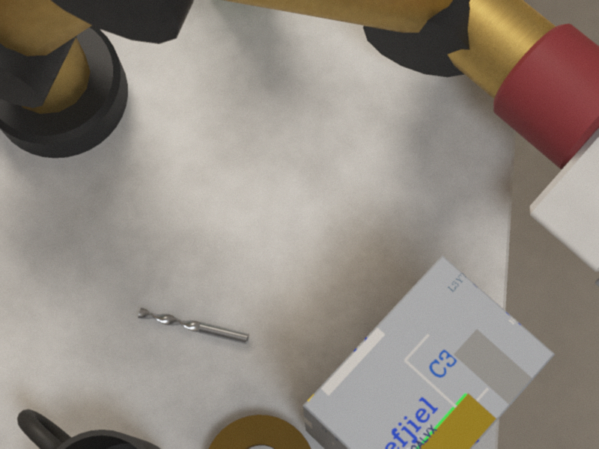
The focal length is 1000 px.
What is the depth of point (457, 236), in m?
0.64
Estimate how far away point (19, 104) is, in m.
0.58
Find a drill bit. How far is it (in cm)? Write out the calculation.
Pixel: (198, 326)
Opposite edges: (139, 312), (248, 339)
Size in pixels = √((248 − 139)² + (339 − 312)²) = 112 px
True size ≈ 7.0 cm
Distance from the camera = focal length × true size / size in pixels = 1000 × 7.0 / 112 = 62.5 cm
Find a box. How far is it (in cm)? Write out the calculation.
Pixel: (428, 372)
Opposite edges: (368, 335), (480, 438)
Size in pixels = √((480 − 368)² + (438 − 335)²) = 152 px
True size ≈ 6.5 cm
Distance from the camera = focal length × true size / size in pixels = 1000 × 6.5 / 152 = 42.8 cm
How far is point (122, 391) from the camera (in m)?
0.61
